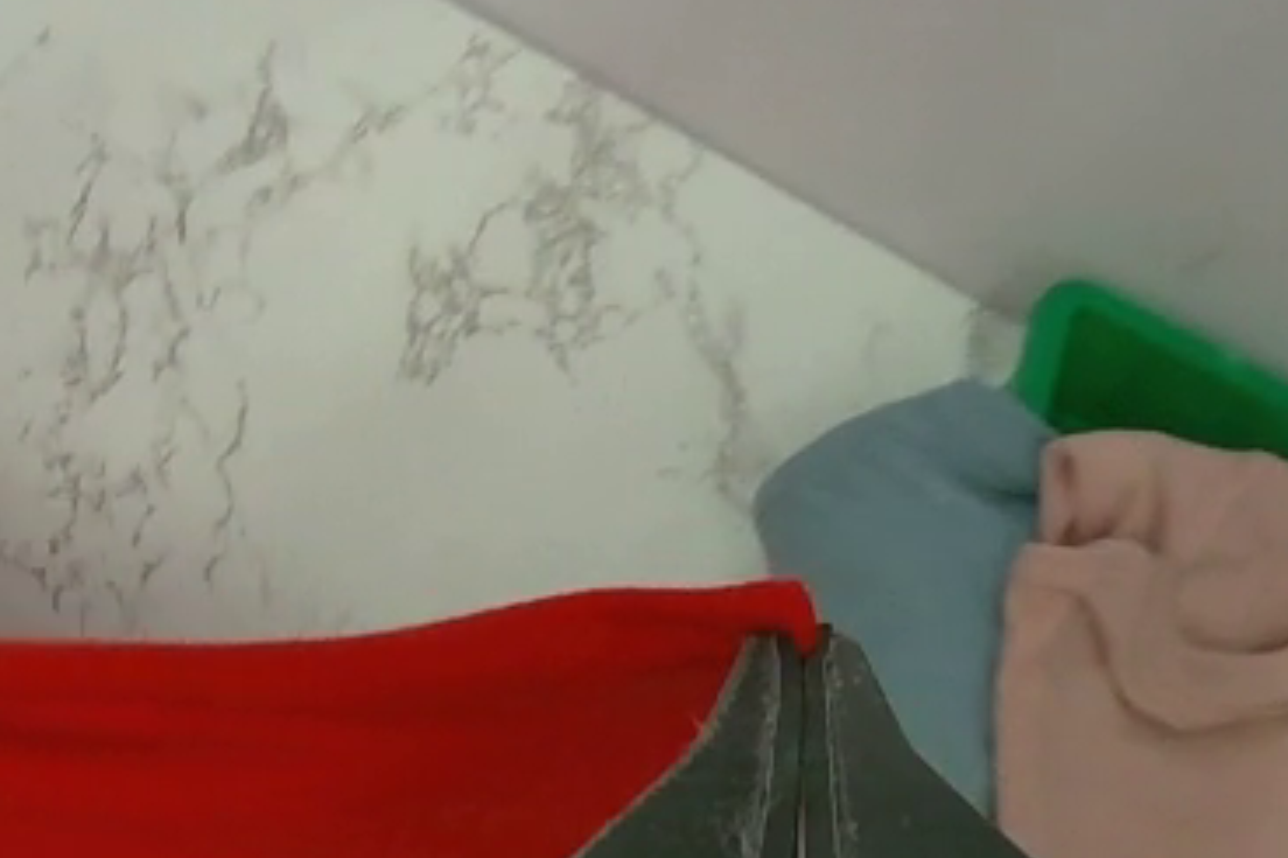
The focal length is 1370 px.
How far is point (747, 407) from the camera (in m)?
0.471
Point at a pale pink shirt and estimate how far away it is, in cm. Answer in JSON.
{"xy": [1251, 695], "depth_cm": 43.3}
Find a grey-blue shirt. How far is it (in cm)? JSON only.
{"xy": [908, 520], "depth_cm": 38.2}
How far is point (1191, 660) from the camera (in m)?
0.425
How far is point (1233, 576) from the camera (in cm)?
45.5
